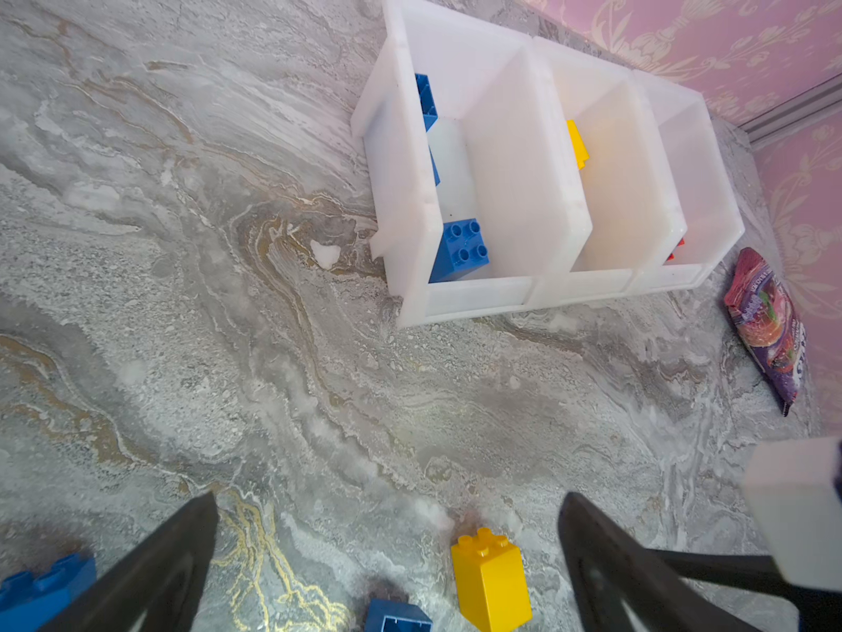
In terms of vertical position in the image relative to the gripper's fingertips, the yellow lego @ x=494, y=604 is further down.
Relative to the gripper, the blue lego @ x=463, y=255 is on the right.
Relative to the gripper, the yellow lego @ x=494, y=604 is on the right.
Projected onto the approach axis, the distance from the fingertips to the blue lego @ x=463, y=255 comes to 16.7 cm.
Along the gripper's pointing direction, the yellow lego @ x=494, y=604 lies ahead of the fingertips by 5.2 cm.
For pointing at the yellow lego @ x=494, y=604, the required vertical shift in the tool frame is down.
